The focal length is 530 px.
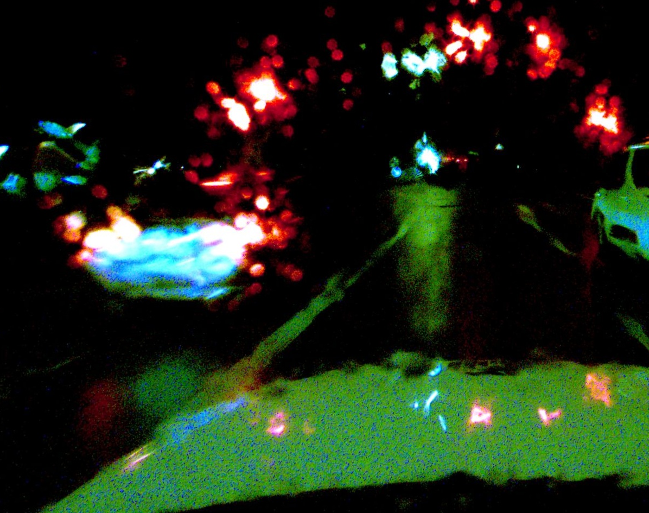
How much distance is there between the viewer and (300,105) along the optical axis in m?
13.0

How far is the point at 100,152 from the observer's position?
174 feet

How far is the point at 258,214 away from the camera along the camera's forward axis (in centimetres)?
582

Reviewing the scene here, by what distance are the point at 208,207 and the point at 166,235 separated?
48 centimetres

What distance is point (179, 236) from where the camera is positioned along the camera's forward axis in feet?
18.9

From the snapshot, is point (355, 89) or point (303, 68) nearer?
point (303, 68)

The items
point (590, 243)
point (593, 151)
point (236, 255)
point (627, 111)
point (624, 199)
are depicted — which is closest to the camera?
point (236, 255)

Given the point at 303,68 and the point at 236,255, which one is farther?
the point at 303,68

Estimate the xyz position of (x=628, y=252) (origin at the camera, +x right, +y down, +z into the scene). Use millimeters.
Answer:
(3937, 38, 6287)

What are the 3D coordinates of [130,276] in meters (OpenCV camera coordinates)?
(-1.75, 0.13, 5.89)

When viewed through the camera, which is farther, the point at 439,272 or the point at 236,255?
the point at 439,272

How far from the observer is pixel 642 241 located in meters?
5.81

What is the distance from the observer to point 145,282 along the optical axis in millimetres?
5798

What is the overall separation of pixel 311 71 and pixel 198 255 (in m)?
8.34

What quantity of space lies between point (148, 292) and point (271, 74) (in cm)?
830

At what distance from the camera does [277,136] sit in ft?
42.8

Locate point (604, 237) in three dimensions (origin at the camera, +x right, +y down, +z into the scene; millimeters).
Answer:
(4382, -188, 7678)

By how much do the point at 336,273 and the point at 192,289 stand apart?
2166 mm

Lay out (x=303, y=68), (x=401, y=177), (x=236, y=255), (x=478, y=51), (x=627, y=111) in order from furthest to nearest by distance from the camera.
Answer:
1. (x=401, y=177)
2. (x=627, y=111)
3. (x=478, y=51)
4. (x=303, y=68)
5. (x=236, y=255)

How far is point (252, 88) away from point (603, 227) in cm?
2847

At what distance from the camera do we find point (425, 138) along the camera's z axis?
39.9 m

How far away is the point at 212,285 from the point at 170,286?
40 cm

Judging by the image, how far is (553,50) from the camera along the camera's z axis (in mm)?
18806
